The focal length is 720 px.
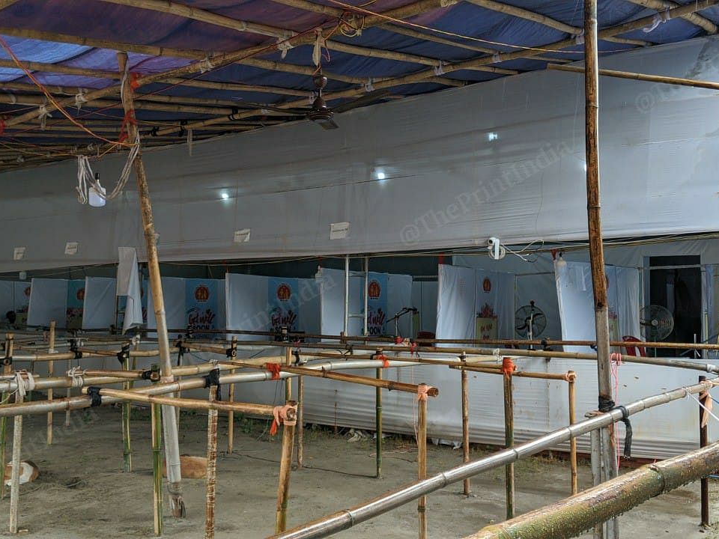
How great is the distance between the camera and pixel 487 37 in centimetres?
680

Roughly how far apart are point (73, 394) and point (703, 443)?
9.92 meters

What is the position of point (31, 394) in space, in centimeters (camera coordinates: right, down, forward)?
(-551, 210, 1214)

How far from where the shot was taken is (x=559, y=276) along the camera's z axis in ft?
27.1

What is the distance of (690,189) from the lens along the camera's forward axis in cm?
716

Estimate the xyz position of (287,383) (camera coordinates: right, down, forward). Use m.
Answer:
(-0.72, 1.15, 7.25)

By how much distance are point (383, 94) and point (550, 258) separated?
16.7 ft

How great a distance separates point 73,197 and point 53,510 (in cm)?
819

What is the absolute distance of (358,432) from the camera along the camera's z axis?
30.9 feet

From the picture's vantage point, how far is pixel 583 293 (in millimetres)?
8882

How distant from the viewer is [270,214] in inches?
419

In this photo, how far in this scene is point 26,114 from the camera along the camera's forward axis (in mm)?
7957

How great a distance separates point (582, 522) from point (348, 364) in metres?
4.25

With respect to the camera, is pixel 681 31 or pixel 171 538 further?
pixel 681 31

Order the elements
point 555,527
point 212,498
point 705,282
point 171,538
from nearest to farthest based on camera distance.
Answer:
point 555,527 → point 212,498 → point 171,538 → point 705,282

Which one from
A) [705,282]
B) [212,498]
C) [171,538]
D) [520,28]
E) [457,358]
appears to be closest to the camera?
[212,498]

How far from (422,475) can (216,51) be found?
420 centimetres

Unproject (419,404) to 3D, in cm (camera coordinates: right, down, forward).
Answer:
(36, 81, 431)

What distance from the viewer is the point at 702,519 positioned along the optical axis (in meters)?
5.58

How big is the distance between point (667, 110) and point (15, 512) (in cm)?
703

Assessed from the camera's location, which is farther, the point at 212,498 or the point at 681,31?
the point at 681,31

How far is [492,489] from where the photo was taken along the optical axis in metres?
6.86

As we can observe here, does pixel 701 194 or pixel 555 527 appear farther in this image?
pixel 701 194
